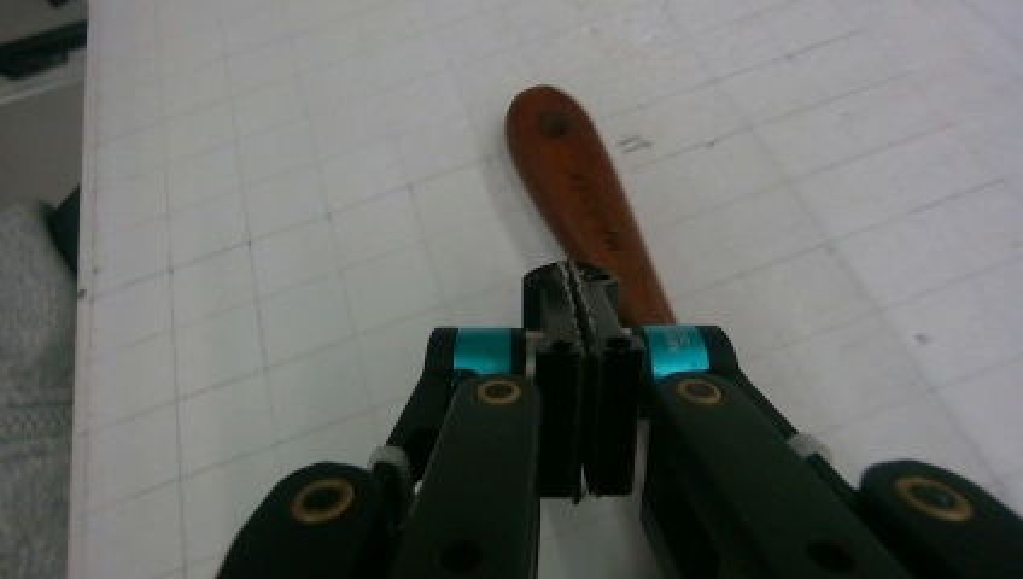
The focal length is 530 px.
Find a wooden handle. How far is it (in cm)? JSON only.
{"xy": [558, 155], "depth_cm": 13.6}
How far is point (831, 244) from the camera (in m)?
0.128
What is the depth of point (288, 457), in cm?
12.2
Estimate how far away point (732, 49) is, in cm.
15.8
